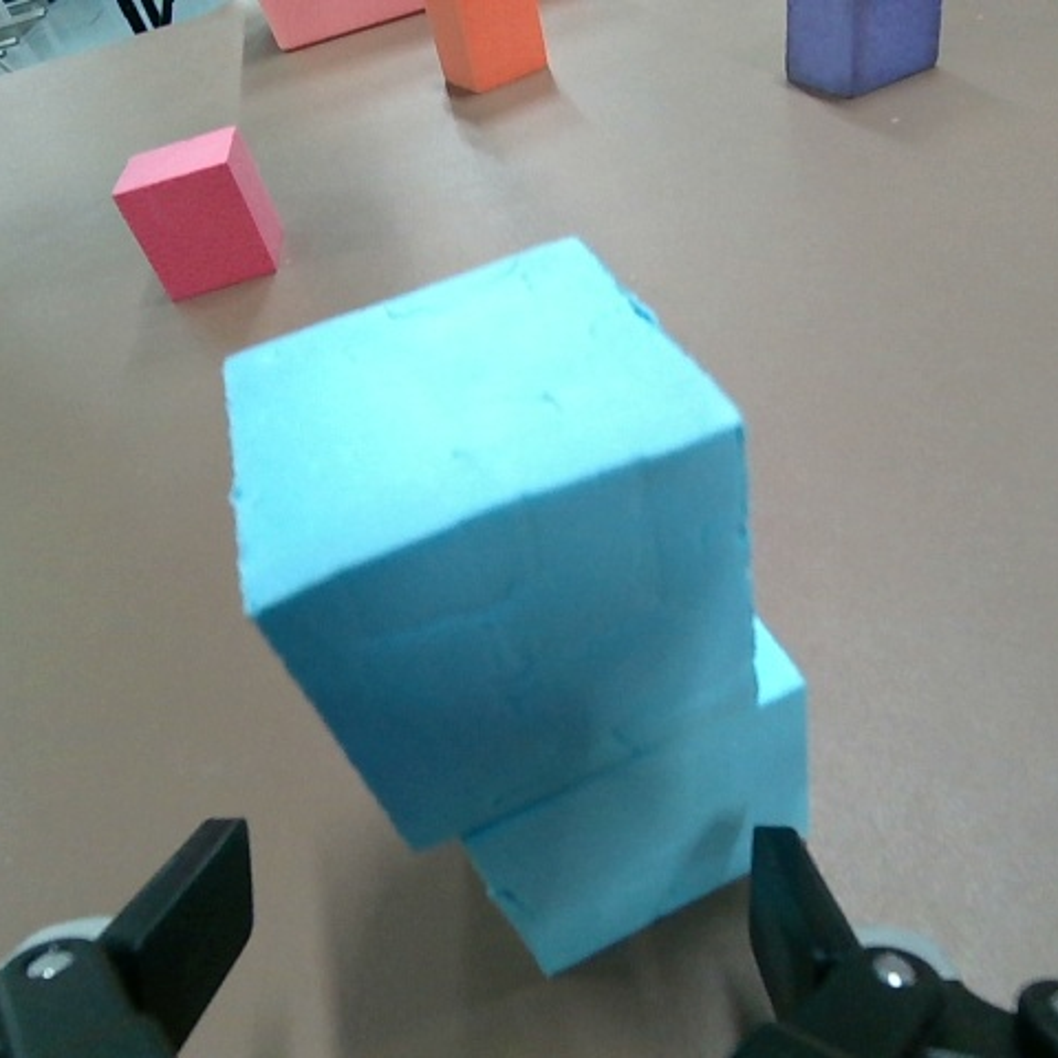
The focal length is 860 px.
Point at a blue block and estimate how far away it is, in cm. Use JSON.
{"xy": [847, 45], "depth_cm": 43.3}
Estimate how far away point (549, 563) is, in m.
0.10
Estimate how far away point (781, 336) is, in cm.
30.9
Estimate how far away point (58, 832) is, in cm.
21.9
